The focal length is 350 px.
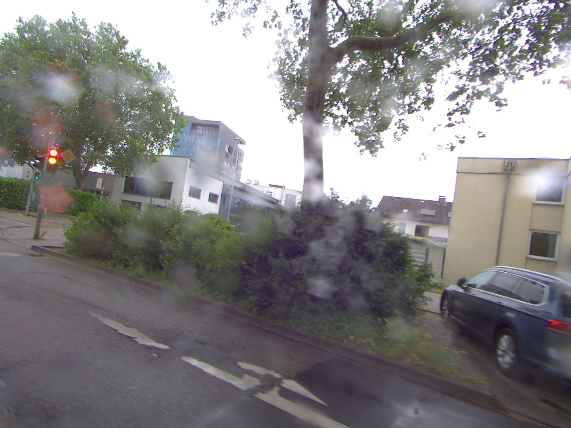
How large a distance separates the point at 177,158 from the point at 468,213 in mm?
39987

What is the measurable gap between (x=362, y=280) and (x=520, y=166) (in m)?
17.2

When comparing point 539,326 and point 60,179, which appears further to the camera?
point 60,179

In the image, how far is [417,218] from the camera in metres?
52.3

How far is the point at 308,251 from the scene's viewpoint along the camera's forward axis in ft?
21.3

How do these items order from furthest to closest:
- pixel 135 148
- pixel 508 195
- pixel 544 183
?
pixel 135 148 > pixel 544 183 > pixel 508 195

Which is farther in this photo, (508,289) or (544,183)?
(544,183)

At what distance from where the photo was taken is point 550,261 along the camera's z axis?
700 inches

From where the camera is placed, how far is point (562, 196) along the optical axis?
703 inches

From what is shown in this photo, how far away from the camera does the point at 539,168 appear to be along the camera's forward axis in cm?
1841

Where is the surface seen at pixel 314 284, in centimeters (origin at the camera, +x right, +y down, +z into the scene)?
(51, 118, 614)

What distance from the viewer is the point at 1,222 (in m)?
17.6

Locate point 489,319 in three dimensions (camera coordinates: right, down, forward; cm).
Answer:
(324, 160, 549)

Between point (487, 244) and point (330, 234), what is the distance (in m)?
16.4

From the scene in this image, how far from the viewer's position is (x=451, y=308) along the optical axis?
732cm

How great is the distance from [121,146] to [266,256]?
36245mm

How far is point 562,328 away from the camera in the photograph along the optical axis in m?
4.04

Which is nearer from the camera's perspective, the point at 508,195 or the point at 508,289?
the point at 508,289

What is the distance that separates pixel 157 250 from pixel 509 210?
1842cm

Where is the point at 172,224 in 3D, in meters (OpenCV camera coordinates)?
(-2.76, 0.25, 8.66)

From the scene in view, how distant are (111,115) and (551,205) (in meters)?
36.4

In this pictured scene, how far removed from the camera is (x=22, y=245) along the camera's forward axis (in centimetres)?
1100

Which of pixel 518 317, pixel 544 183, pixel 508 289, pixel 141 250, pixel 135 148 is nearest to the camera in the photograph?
pixel 518 317
